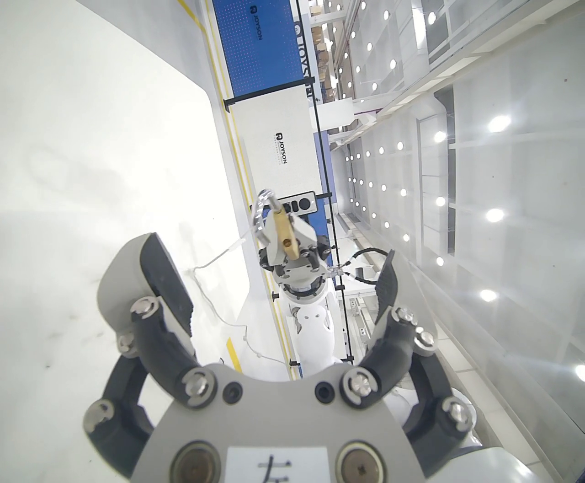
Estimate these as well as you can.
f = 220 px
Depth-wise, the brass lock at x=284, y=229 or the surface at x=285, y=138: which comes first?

the brass lock at x=284, y=229

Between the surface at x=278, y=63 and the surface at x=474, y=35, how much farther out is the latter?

62 cm

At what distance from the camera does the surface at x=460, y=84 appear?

360 cm

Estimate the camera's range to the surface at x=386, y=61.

475 cm

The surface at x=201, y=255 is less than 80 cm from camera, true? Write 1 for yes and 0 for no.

1

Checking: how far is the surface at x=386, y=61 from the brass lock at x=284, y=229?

654 cm

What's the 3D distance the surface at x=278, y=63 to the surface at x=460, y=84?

358 cm

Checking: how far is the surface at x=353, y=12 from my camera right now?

508 cm

